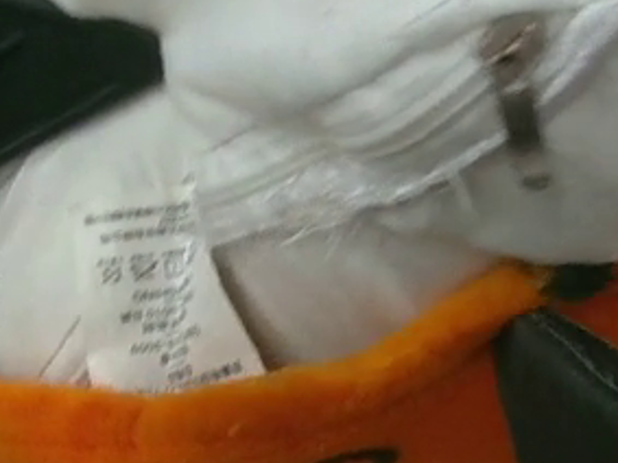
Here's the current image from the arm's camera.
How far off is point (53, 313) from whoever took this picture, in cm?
About 18.7 cm
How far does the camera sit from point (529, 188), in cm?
About 13.7 cm
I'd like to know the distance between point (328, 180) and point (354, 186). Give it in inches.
About 0.2 in
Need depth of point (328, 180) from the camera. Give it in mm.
About 152 mm
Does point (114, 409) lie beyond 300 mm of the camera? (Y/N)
N
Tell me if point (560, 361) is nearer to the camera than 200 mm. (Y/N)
Y
